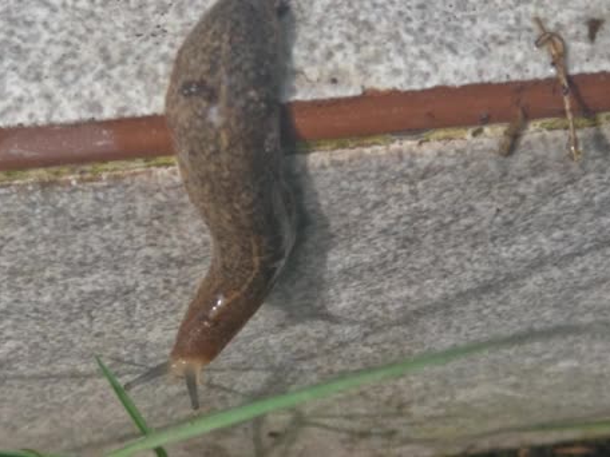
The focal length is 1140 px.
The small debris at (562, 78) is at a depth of 21.4 centimeters.
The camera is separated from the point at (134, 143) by 21.2 centimeters.
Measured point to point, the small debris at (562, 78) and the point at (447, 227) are 4.0 centimeters apart.
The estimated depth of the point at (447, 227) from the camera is 23.6 centimeters.
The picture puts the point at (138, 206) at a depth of 22.0 centimeters.
